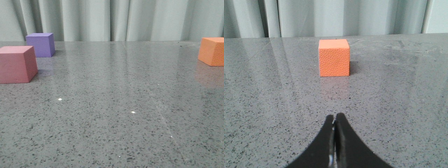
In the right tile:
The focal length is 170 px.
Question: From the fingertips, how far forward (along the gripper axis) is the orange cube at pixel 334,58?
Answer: 22.6cm

